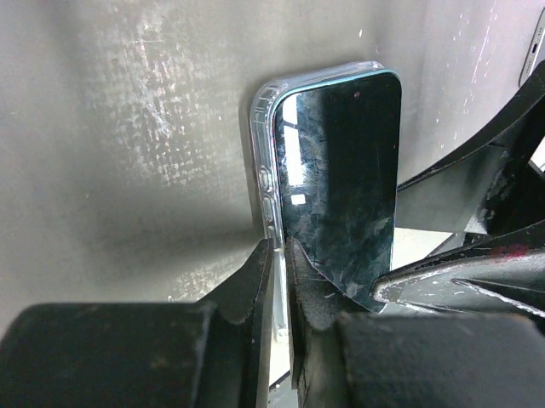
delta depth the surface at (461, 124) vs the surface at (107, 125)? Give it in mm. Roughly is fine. 168mm
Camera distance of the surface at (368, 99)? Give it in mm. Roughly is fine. 141mm
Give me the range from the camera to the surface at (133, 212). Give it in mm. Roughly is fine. 108mm
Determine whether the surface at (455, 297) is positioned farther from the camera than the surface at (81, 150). yep
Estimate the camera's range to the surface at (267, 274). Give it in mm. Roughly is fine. 104mm
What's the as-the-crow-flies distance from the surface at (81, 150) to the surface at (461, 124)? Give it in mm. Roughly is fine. 268mm
